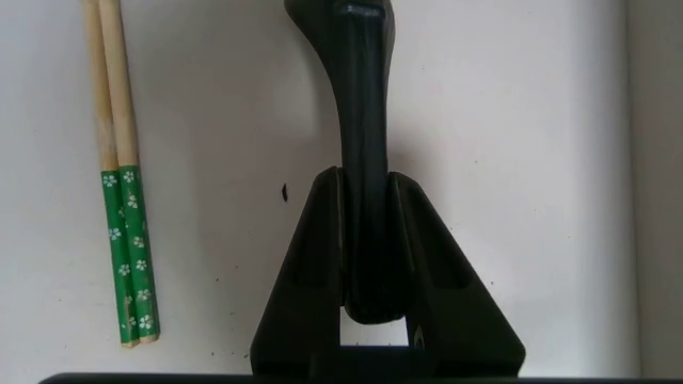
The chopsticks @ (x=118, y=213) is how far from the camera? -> About 15.3 cm
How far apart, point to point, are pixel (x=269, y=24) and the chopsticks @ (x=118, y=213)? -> About 11.1 cm
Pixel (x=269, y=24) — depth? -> About 16.7 cm
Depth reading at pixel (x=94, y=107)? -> About 15.9 cm
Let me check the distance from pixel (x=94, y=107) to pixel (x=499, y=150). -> About 19.3 cm
